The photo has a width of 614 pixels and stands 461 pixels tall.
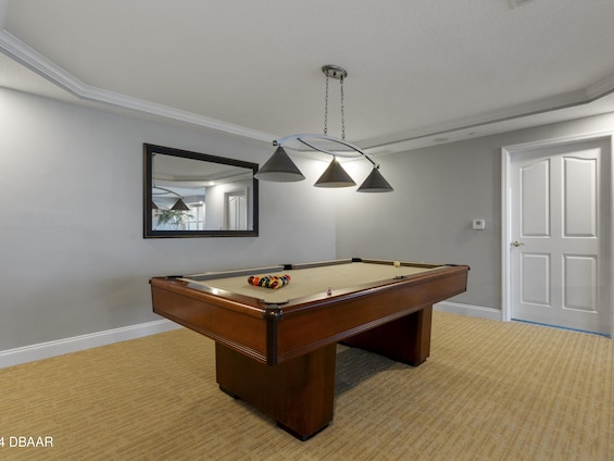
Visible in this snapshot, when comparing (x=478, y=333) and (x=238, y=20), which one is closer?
(x=238, y=20)

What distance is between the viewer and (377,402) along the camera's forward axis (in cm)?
204

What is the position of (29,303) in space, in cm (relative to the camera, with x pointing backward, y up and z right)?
(-276, -62, -235)

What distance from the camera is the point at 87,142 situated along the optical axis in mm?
3053

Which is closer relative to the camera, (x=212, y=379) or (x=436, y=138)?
(x=212, y=379)

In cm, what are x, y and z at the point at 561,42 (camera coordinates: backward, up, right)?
(-213, 126, 171)

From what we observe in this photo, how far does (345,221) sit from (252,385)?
12.2 feet

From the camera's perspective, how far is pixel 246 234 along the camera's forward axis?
13.7 ft

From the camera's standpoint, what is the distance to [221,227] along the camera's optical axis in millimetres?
3953

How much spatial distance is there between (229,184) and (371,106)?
1.95 metres

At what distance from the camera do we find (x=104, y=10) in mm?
1877

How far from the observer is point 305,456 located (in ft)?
5.17

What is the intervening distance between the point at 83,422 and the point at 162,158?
2.51 meters

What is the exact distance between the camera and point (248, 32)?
6.80 ft

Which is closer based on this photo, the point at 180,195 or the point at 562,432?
the point at 562,432

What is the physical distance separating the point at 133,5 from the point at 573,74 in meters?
3.24

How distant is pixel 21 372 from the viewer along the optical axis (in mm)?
2545

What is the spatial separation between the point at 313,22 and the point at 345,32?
224 millimetres

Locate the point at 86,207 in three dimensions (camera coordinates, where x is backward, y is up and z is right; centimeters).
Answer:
(-303, 22, -206)

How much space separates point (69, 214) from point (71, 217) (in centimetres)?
3

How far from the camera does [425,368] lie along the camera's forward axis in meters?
2.56

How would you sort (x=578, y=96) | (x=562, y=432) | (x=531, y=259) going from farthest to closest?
(x=531, y=259) → (x=578, y=96) → (x=562, y=432)

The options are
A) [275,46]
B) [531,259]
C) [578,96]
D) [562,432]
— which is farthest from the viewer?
[531,259]
